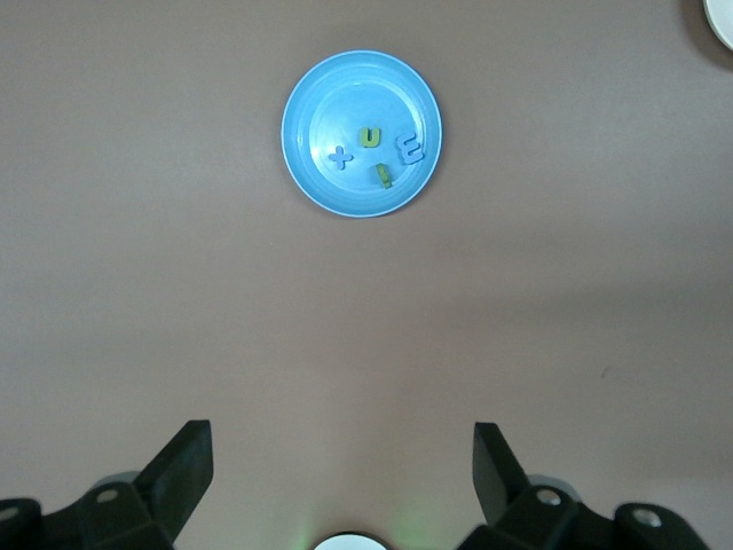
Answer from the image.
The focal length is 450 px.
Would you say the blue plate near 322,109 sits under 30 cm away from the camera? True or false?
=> False.
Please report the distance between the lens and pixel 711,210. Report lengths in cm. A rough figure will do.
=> 57 cm.
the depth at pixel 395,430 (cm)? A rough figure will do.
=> 65 cm.
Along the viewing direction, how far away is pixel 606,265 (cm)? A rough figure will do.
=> 59 cm.
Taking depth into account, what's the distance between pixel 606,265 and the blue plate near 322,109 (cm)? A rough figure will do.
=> 43 cm.
